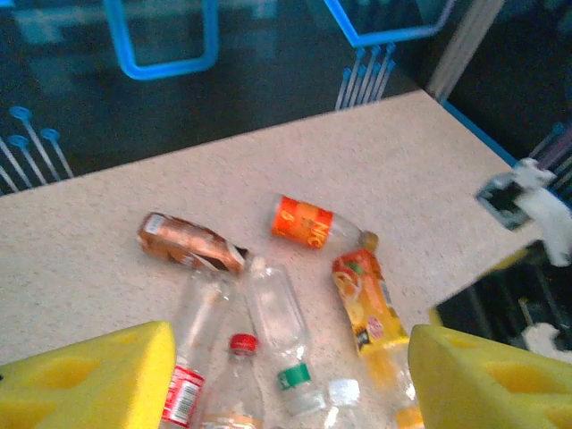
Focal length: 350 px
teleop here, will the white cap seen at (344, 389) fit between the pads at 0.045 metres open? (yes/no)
yes
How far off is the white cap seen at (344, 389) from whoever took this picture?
around 36.5 centimetres
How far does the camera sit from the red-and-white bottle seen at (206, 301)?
around 39.6 centimetres
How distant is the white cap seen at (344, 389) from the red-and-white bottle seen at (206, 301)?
around 17.8 centimetres
